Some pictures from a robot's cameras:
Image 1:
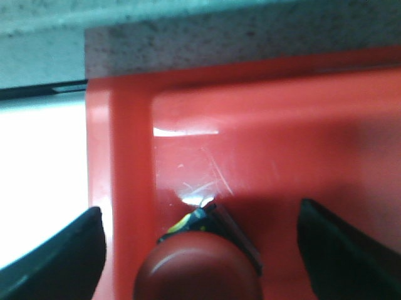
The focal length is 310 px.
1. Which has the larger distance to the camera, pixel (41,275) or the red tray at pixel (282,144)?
The red tray at pixel (282,144), I'd say.
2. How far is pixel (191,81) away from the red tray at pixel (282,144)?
Around 2.2 inches, point to point.
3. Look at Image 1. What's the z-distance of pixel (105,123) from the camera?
5.5 inches, roughly.
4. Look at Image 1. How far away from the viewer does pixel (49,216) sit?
Looks like 6.7 inches.
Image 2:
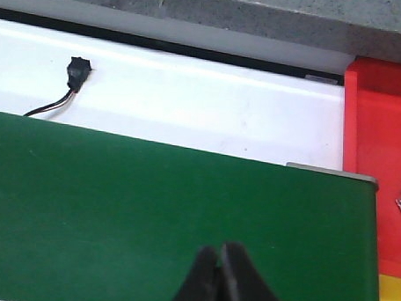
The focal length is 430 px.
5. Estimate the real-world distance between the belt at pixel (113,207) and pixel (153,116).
roughly 6.3 inches
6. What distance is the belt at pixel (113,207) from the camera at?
About 13.1 inches from the camera.
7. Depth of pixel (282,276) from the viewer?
I'd say 12.2 inches.
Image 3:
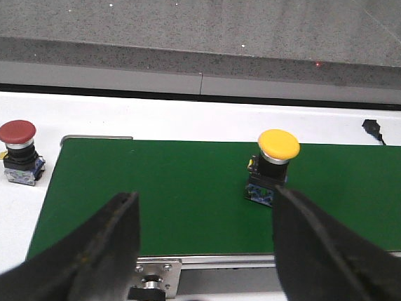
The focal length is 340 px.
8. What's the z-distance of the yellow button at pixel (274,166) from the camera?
13.1 inches, roughly.
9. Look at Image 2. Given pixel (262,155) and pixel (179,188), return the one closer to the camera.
Closer: pixel (179,188)
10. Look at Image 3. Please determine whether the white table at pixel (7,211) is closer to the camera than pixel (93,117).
Yes
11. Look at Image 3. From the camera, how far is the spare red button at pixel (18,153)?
15.6 inches or so.
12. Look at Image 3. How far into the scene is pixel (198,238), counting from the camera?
Its depth is about 12.6 inches.
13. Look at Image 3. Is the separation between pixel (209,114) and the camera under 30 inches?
Yes
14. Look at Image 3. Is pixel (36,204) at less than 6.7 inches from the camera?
No
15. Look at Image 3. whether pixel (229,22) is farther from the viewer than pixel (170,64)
Yes
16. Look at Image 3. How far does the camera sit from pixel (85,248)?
Estimated at 3.1 inches.
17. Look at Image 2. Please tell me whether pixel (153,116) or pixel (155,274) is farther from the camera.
My answer is pixel (153,116).
